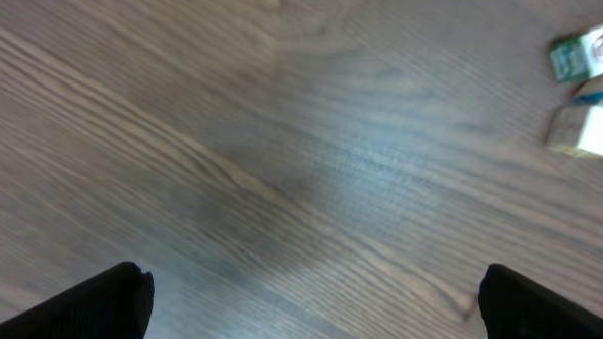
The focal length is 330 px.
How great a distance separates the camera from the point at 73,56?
23.9 cm

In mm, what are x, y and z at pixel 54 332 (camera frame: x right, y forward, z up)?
(-51, 68, -33)

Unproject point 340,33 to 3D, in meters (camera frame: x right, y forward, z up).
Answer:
(0.029, 0.243, 0.101)

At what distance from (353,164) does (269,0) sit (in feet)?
0.445

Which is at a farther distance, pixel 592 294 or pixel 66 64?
pixel 592 294

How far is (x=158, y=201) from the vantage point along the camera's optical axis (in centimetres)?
24.7

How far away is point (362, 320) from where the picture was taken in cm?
25.8

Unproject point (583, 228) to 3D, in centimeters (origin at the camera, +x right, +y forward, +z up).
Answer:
(22.3, 25.7, -4.7)

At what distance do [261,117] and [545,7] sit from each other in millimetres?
232

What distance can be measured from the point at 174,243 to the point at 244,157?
0.276ft

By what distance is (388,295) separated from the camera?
257 millimetres

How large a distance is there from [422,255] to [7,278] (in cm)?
31.4

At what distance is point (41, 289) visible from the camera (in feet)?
0.816

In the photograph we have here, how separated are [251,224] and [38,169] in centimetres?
16.2

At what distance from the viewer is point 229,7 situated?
0.240 m

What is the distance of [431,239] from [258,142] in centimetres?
15.3

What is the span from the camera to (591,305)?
0.261 metres

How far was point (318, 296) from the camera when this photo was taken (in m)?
0.256

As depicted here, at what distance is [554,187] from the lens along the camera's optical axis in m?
0.255
